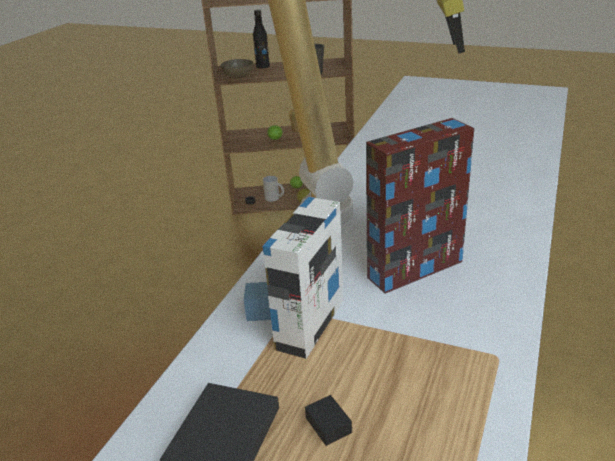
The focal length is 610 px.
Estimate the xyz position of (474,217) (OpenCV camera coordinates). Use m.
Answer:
(0.366, -0.029, 1.332)

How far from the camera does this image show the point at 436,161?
3.394ft

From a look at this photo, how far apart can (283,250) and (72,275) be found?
1794 mm

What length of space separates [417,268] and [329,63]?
1.703m

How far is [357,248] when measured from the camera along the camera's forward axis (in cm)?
125.4

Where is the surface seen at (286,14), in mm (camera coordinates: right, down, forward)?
(-37, -385, 1102)

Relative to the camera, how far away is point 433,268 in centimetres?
115.4

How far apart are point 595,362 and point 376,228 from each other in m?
1.173

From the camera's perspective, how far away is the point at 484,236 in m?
1.264

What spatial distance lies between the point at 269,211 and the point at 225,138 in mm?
376

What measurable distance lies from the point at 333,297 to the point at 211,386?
10.25 inches

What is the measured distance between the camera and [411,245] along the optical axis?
1.096 meters

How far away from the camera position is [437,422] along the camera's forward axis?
0.859 m

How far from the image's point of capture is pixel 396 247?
1079 millimetres

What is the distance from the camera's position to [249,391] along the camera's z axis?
900 mm

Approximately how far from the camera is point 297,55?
3.753 feet

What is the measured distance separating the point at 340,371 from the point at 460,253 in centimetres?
37.1

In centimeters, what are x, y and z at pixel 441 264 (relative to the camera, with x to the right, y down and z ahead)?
(25.6, 6.5, 116.1)
